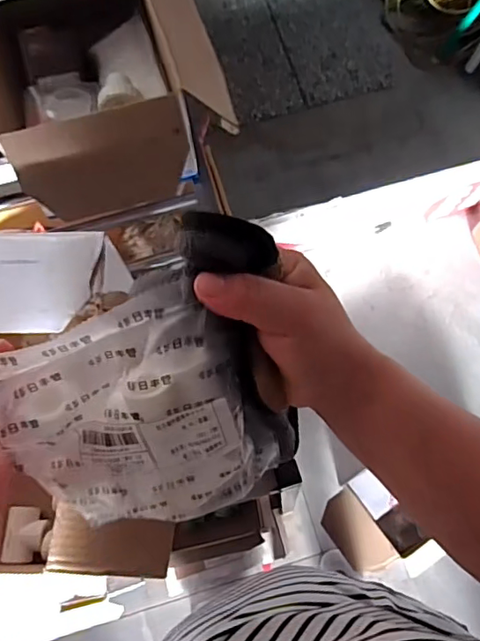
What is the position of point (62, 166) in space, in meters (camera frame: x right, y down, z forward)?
(-0.185, -0.160, 0.602)

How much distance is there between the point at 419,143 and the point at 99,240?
136.0 cm

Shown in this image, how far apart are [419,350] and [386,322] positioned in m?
0.118

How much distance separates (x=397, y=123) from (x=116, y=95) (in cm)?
131.9

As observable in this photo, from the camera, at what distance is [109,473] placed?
1.070ft

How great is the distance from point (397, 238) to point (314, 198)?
0.288 metres

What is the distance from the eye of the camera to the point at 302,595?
39.3 centimetres

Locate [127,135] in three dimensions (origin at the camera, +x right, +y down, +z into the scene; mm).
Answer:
(-116, -191, 595)

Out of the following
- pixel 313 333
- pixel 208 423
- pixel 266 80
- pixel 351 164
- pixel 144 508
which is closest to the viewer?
pixel 313 333

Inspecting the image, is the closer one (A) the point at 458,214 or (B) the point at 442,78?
(A) the point at 458,214

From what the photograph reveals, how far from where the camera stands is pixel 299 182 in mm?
1678

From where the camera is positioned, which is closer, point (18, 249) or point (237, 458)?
point (237, 458)

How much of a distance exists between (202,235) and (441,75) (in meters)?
1.842

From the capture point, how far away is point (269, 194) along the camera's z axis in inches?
65.91

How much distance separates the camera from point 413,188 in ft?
4.899

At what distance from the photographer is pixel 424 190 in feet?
4.934

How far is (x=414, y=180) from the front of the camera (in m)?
1.487

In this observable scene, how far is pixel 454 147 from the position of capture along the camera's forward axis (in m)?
1.599

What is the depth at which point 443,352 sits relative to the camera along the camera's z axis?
56.06 inches

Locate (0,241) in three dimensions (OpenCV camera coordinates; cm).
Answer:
(-22.3, -7.2, 53.1)

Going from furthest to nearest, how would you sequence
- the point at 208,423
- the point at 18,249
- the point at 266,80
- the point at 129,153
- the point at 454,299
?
the point at 266,80
the point at 454,299
the point at 129,153
the point at 18,249
the point at 208,423

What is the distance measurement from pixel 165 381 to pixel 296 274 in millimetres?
92

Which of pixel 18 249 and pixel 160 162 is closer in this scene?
pixel 18 249
